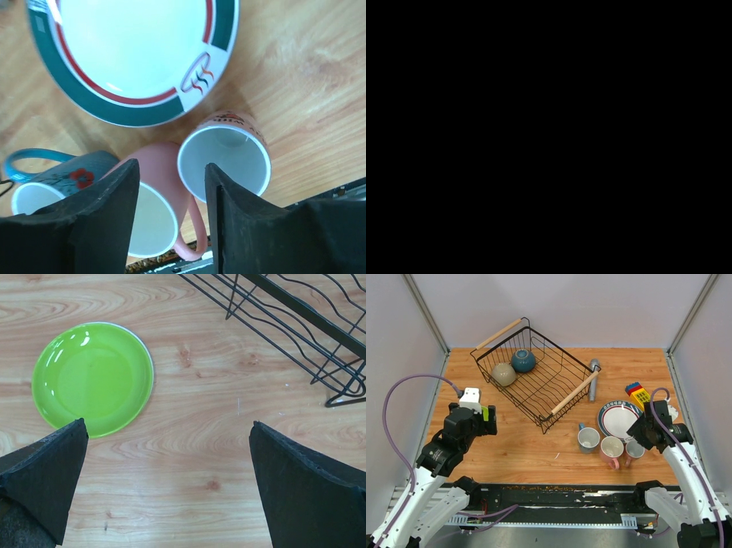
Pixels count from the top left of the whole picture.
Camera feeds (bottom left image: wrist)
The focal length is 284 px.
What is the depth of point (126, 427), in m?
0.364
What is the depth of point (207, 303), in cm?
40.0
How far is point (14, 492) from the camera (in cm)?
8.0
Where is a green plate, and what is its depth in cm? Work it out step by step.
Position in the image: (92, 379)
Edges: (36, 362), (150, 393)
Apparent span = √((150 − 36)² + (393 − 362)²) = 118 px
Physical span ≈ 15.4 cm
Depth = focal length × physical span ÷ apparent span = 284 × 15.4 ÷ 118 = 37.1 cm
